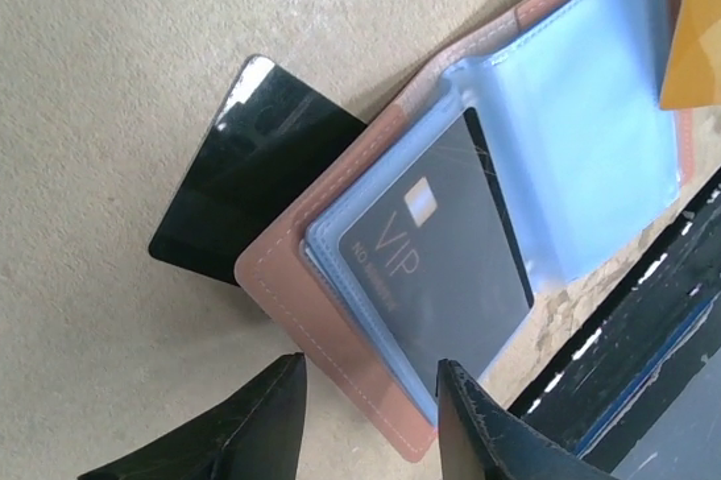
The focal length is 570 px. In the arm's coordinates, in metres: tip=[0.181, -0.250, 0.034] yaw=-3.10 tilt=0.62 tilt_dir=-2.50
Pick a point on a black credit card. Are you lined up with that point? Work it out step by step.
Black credit card: at (281, 133)
Where the gripper would land if lowered straight down: (363, 361)
Gap right in the image ≈ -0.010 m
Gap up in the image ≈ 0.057 m
Image right, in the arm's axes = (cos(yaw), sin(yaw)) = (cos(-3.10), sin(-3.10)) = (-0.999, -0.042)
Image up, in the arm's axes = (-sin(yaw), cos(yaw)) = (0.042, -0.999)
Move = gap right * image right + gap up * image up = -0.010 * (-0.999, -0.042) + 0.057 * (0.042, -0.999) = (0.012, -0.057) m
New position = tip + move = (0.181, -0.250) + (0.012, -0.057) = (0.193, -0.307) m
Length of the move = sqrt(0.012^2 + (-0.057)^2) = 0.058 m
Lined up (within 0.02 m)? 0.058 >= 0.02, so no
